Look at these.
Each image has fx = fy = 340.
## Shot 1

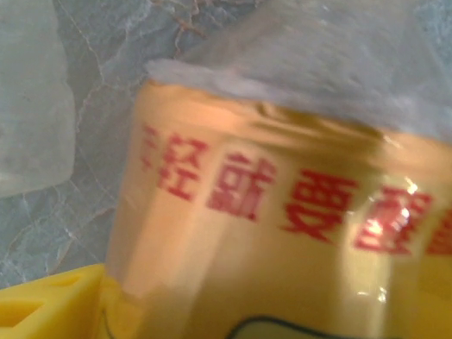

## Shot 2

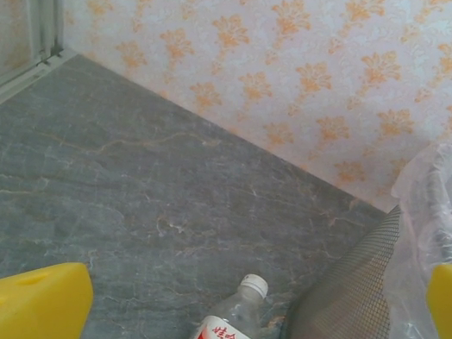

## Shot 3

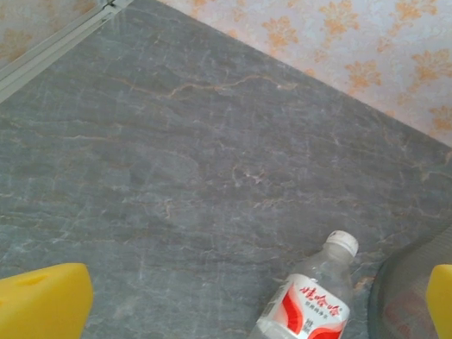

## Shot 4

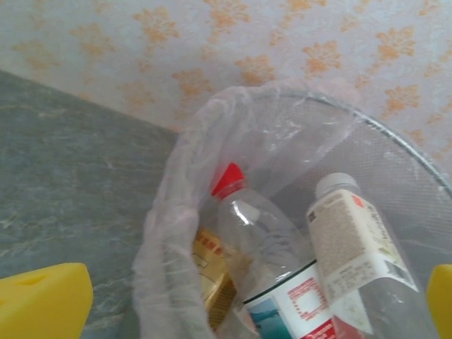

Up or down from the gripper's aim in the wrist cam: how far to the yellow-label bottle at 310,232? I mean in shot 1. up by 38 mm
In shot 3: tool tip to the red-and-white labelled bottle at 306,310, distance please 214 mm
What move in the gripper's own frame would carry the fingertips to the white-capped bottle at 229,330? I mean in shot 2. left by 28 mm / down by 223 mm / forward by 150 mm
